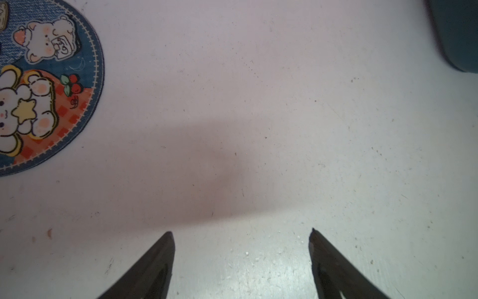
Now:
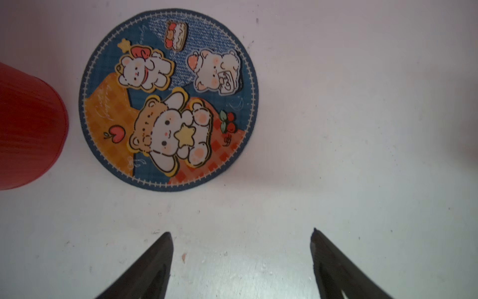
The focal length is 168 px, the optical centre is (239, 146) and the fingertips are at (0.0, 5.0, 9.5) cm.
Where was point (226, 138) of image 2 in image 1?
[73, 101]
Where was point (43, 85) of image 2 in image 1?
out of view
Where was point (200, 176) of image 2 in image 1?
[50, 145]
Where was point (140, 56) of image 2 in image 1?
out of view
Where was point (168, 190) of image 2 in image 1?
[16, 170]
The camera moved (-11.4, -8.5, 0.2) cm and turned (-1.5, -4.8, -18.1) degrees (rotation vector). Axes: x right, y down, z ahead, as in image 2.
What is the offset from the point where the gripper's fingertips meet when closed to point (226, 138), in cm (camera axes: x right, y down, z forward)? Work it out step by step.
Same point in image 1: (73, 101)
Lens distortion: small
With the camera's turn undone = (73, 101) rotated by (1.5, 4.8, 18.1) degrees = (118, 55)
Shift in x = 118 - 226 = -108 px
Pixels from centre = 118 - 239 = -121 px
Depth = (focal length × move right - pixels from centre × move ahead) / shift = (168 × (-11.4) - (-121) × 0.2) / (-108) = (-1915.2 - (-24.2)) / (-108) = -1891 / (-108) = 17.5 cm
Right of the camera = (x - centre x) × depth / focal length = (226 - 239) × 17.5 / 168 = -1.4 cm
Down from the camera = (y - centre y) × depth / focal length = (138 - 146) × 17.5 / 168 = -0.8 cm
Offset = (right, down, depth) - fingertips = (-1.4, -0.8, 17.5) - (0.0, 5.0, 9.5) = (-1.4, -5.8, 8.0) cm
Would the fingertips close on that exact spot? no
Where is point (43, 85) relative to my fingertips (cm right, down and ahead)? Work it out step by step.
Same point in image 1: out of view, so can't triangulate
Depth by eye ≈ 16.1 cm
Right of the camera ≈ -18.9 cm
Down from the camera ≈ -5.5 cm
Offset = (right, down, depth) - fingertips = (-18.9, -5.5, 16.1) - (0.0, 5.0, 9.5) = (-18.9, -10.5, 6.6) cm
Would the fingertips close on that exact spot? no
